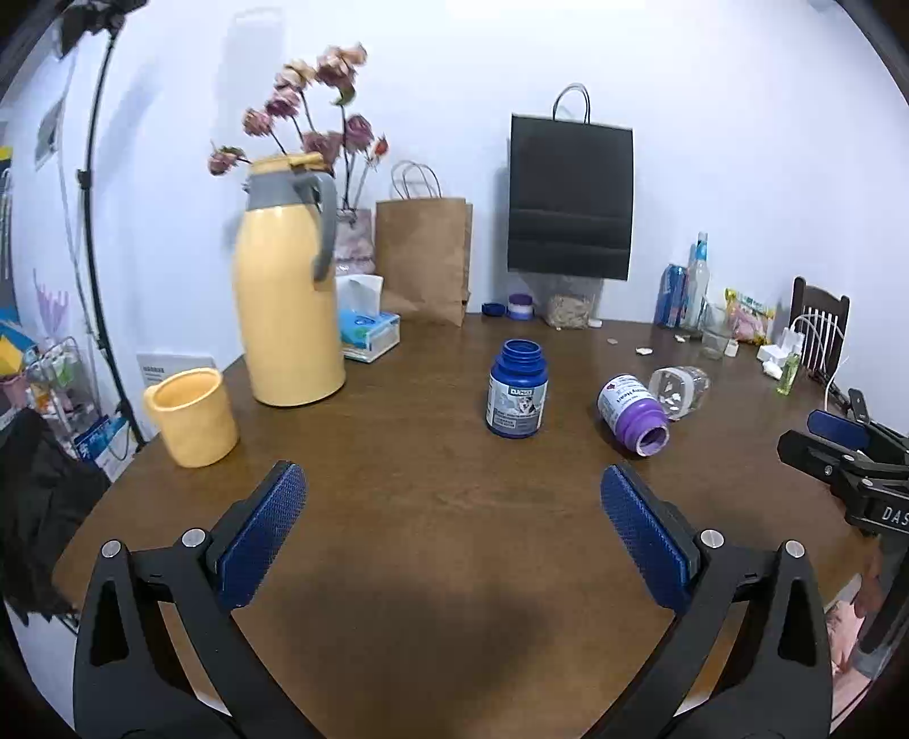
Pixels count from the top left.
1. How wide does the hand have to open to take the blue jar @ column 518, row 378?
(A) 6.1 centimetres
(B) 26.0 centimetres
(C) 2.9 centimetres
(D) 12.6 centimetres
(A)
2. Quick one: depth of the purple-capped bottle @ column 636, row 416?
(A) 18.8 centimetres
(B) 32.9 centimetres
(B)
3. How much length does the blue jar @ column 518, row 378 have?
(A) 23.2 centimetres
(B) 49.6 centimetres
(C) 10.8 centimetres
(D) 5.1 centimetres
(C)
